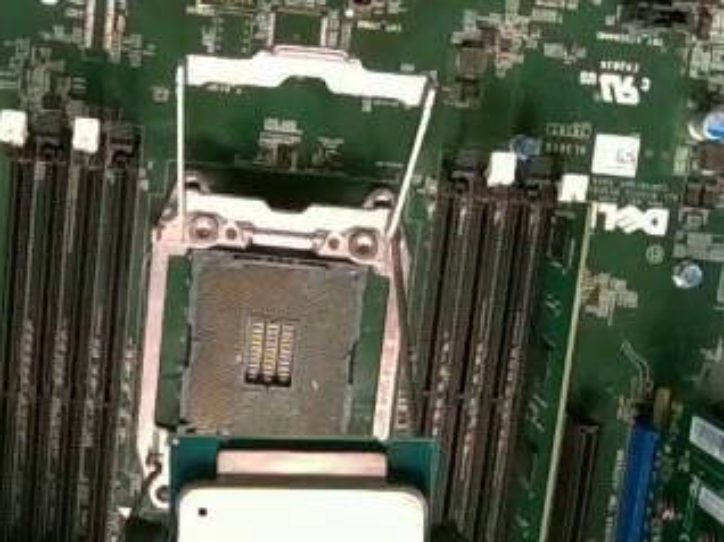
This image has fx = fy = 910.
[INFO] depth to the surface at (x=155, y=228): 0.26 m
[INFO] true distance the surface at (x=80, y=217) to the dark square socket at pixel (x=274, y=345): 0.07 m
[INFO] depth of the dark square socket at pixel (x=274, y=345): 0.27 m
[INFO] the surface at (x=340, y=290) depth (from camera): 0.27 m
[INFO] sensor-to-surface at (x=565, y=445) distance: 0.28 m
